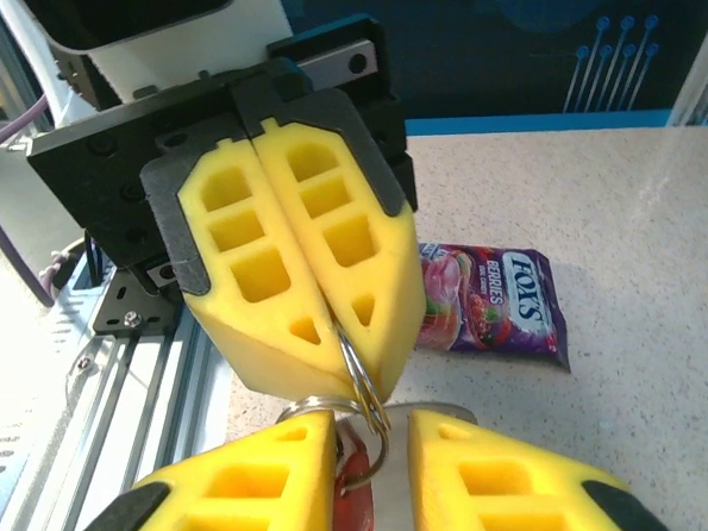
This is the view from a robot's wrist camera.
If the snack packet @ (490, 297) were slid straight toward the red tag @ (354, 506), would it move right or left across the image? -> left
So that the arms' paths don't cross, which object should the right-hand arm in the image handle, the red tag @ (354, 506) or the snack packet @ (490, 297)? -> the snack packet
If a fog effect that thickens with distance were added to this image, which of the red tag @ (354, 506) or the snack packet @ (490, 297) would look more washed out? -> the snack packet
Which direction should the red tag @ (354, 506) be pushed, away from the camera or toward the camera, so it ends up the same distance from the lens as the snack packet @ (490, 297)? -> away from the camera
